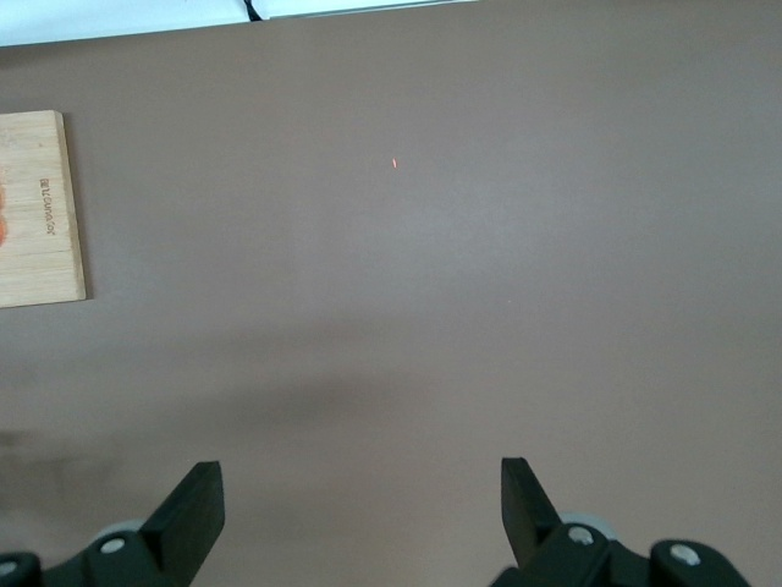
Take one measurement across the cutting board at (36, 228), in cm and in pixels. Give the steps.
True size: about 23.6 cm
Edges: (25, 112), (43, 302)
Size in the image = sqrt((43 - 25)^2 + (302 - 112)^2) = 191 px
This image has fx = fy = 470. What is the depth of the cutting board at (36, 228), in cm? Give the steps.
Depth = focal length * true size / size in the image = 470 * 23.6 / 191 = 58.1 cm
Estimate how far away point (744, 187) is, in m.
0.599
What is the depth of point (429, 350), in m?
0.611
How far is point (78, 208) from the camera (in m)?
0.599
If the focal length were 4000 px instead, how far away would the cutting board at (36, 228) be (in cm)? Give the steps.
Depth = focal length * true size / size in the image = 4000 * 23.6 / 191 = 494.2 cm
